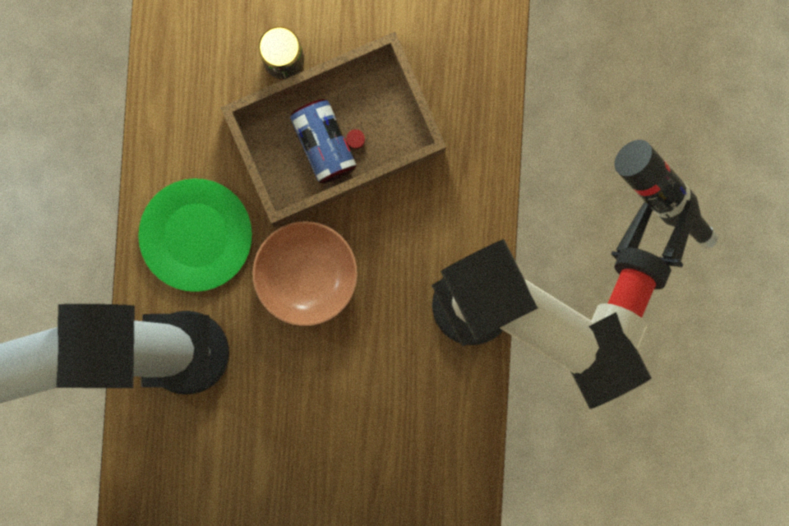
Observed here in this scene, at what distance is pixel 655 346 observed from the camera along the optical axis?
3.951 metres

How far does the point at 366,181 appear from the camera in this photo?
300.0cm

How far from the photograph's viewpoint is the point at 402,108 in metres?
3.079

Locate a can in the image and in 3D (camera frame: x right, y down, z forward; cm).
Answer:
(281, 53), at (-17.5, -32.6, 296.5)

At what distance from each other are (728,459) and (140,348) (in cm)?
171.8

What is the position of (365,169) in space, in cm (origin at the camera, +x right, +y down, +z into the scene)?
(-4.7, -15.0, 307.3)

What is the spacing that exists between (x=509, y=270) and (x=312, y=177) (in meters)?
0.594

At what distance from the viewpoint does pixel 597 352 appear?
2.635m

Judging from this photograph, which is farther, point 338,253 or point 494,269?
point 338,253

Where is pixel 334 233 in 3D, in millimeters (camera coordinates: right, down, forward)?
(-94, -47, 3020)

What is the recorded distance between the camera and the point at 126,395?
305.5 cm

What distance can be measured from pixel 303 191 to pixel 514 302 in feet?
2.025

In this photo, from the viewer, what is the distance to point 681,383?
394.6cm

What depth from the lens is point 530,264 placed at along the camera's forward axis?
396.2 cm

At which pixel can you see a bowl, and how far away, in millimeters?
[304, 273], 3062 millimeters

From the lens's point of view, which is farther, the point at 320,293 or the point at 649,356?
the point at 649,356

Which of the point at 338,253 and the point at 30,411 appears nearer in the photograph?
the point at 338,253

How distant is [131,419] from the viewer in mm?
3053

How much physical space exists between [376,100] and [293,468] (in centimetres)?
60.4
